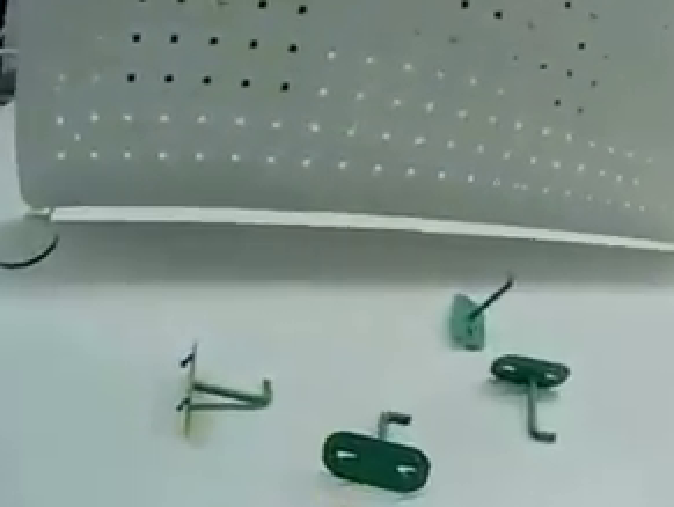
[request] The upright white pegboard at <381, 15> and the surface at <547, 272>: which is further from the camera?
(A) the surface at <547, 272> (B) the upright white pegboard at <381, 15>
[reply] (A) the surface at <547, 272>
[request] Please tell me the depth of the surface at <654, 399> as seen from the camera.
(A) 38.6cm (B) 25.3cm
[reply] (B) 25.3cm
[request] Estimate the camera's range to the surface at <228, 496>.
(A) 30.2cm (B) 18.0cm
[reply] (B) 18.0cm
[request] Where along the depth axis is the surface at <200, 204>, counting from the camera?
(A) 16.3cm (B) 72.7cm (C) 34.4cm
[reply] (C) 34.4cm
